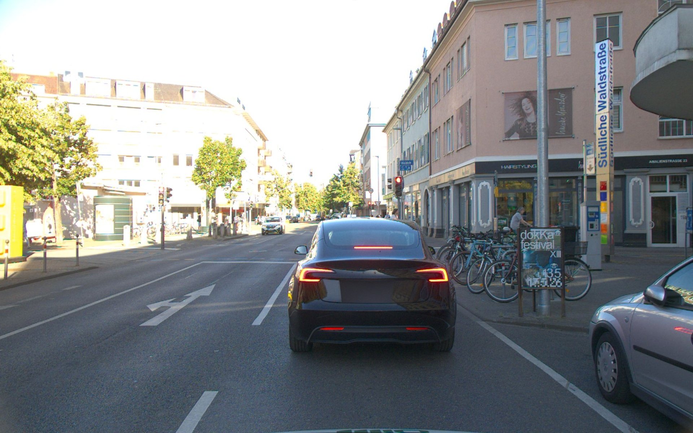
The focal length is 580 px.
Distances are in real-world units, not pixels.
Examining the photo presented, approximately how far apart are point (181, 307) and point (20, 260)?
516 inches

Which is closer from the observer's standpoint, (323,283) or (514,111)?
(323,283)

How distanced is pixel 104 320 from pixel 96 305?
1483 mm

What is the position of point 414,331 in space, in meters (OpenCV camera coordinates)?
(0.61, 1.11, 5.74)

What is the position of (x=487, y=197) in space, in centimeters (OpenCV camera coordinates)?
(634, -69, 2722)

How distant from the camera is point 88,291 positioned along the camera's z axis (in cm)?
1250

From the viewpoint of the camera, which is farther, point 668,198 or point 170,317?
point 668,198

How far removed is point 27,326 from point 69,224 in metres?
35.0

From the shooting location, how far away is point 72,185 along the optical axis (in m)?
33.2

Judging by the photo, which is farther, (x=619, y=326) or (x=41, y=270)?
(x=41, y=270)

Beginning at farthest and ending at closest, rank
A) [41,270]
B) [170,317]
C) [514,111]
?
[514,111], [41,270], [170,317]

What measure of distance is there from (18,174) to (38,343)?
15.8 m

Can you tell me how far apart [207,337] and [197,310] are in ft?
6.71

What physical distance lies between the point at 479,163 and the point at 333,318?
22722 mm

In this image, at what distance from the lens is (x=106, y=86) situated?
7949 cm

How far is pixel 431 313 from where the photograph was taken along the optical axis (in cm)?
578

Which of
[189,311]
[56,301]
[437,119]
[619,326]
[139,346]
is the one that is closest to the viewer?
[619,326]

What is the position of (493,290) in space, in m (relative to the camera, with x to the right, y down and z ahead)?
(2.74, 1.43, 11.25)

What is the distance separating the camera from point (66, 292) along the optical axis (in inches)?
488

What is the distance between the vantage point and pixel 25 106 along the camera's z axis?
20.5 m

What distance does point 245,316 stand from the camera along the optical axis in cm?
879

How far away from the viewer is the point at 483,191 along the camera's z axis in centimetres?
2726

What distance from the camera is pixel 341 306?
18.9 feet
